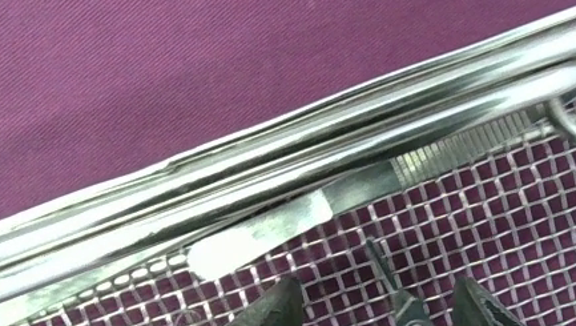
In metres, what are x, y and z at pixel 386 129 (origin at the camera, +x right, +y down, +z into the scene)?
(0.014, -0.005, 0.083)

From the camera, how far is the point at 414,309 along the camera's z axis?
0.485ft

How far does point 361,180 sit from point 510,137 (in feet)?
0.134

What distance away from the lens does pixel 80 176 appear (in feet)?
0.521

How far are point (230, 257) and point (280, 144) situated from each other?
7.4 centimetres

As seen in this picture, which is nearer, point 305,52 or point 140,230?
point 140,230

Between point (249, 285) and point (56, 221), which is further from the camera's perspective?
point (249, 285)

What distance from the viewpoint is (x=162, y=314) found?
6.23 inches

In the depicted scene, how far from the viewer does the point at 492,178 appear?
146mm

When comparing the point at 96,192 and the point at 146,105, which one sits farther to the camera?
the point at 146,105

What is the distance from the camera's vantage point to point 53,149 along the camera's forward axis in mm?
159

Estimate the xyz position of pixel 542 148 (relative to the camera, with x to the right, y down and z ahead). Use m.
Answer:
(0.068, -0.004, 0.146)

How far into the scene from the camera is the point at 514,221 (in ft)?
0.483

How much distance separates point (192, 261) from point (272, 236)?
0.022m

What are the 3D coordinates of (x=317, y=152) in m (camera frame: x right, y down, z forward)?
(0.005, -0.001, 0.085)

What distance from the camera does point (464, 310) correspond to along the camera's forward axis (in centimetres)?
11.5

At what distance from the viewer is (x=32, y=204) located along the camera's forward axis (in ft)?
0.528

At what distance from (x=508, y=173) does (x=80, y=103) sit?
0.365 feet

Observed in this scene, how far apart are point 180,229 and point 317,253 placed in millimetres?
70

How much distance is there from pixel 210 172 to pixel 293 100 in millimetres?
69

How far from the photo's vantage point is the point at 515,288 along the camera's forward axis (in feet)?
0.486
